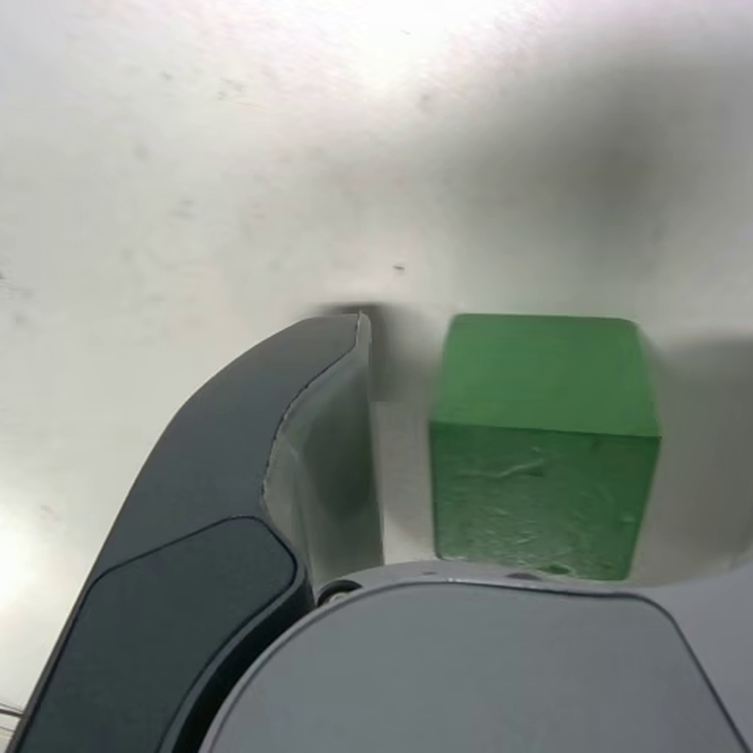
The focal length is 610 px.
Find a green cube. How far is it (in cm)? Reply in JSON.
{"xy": [543, 422], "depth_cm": 10.7}
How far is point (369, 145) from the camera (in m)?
0.123
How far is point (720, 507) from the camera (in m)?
0.155
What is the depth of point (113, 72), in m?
0.126
